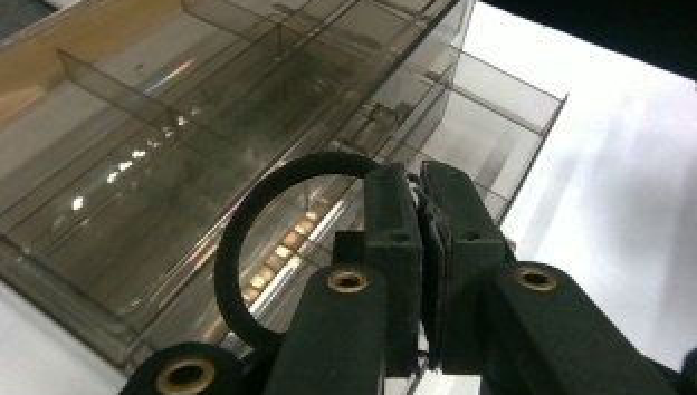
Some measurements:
Checking: how far is the surface at x=135, y=32 from my camera right now (cm)? Roughly is fine. Just the number. 23
please estimate depth for the drawer box at x=170, y=110
Report lengths in cm. Roughly is fine. Just the number. 20
From where this photo was taken, how far away is the surface at x=606, y=88 (cm)? Roughly is fine. Just the number. 36
What is the Euclidean distance between the drawer box at x=170, y=110 and the surface at x=606, y=88 (cm)? Roughly is fine. Just the number. 32
What's the depth of the surface at x=456, y=25 in this frame (cm)? Roughly is fine. Just the number. 25
What distance separates the surface at x=463, y=16 from the camera (cm)? Roughly is fine. Just the number. 25
